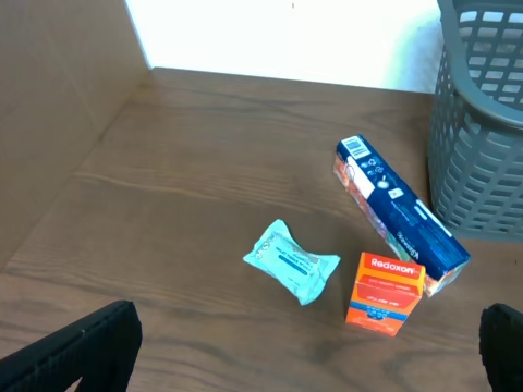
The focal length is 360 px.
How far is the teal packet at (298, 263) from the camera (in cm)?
53.3
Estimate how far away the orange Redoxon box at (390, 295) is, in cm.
36.5
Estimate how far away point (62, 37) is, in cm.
58.3
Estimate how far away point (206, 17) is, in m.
0.724
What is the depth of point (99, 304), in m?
0.502
